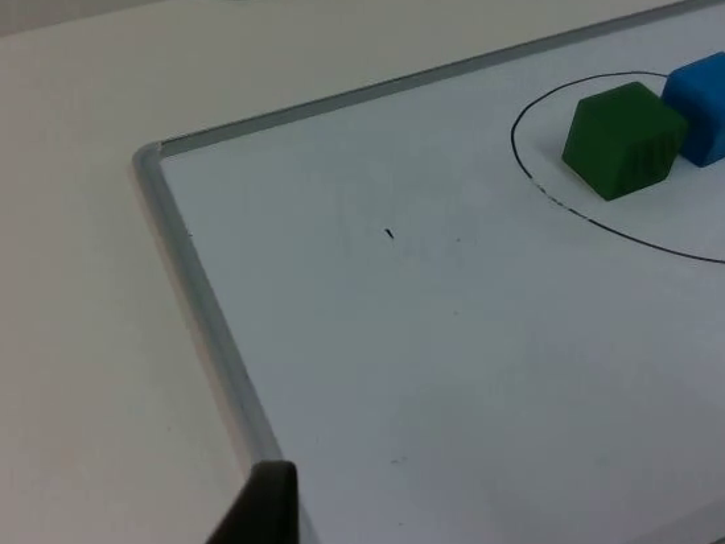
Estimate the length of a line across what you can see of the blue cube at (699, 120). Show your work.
Actual size ~ 6.9 cm
Opposite edges: (699, 61), (699, 165)
Size in pixels = 165 - 61 = 104 px
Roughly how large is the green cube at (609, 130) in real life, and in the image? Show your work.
Actual size ~ 7.6 cm
Opposite edges: (578, 105), (665, 175)
Size in pixels = sqrt((665 - 578)**2 + (175 - 105)**2) = 112 px
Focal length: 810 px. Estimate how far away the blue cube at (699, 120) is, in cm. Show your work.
Depth = focal length * actual size / size in pixels = 810 * 6.9 / 104 = 53.7 cm
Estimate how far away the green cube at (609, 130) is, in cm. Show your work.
Depth = focal length * actual size / size in pixels = 810 * 7.6 / 112 = 55.0 cm
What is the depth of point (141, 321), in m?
0.485
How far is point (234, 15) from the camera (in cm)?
70.1
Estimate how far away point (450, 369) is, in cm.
45.6
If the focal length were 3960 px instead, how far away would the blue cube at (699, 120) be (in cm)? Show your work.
Depth = focal length * actual size / size in pixels = 3960 * 6.9 / 104 = 262.7 cm
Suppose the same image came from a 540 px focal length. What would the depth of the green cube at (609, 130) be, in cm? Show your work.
Depth = focal length * actual size / size in pixels = 540 * 7.6 / 112 = 36.6 cm
